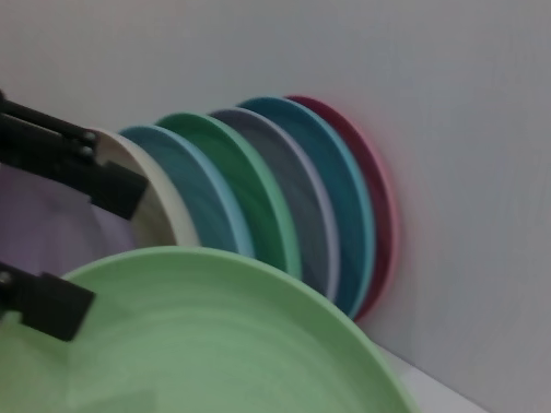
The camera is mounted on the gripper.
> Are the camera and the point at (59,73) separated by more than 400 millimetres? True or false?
true
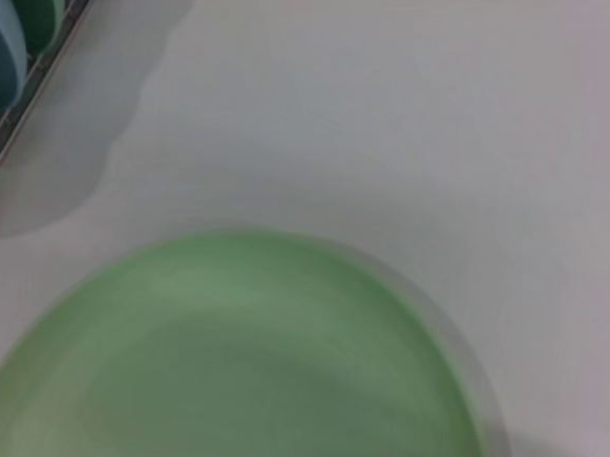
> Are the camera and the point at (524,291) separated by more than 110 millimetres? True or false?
true
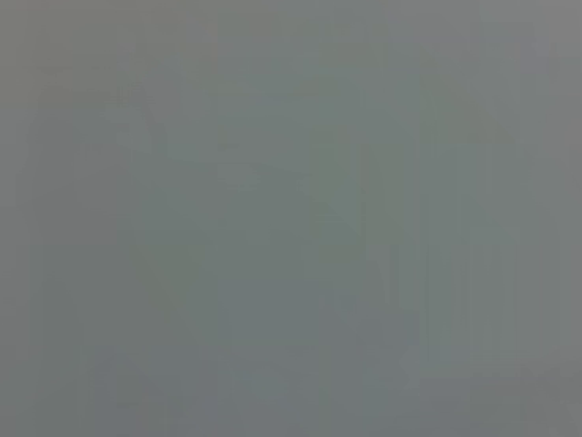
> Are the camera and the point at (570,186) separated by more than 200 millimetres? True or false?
true
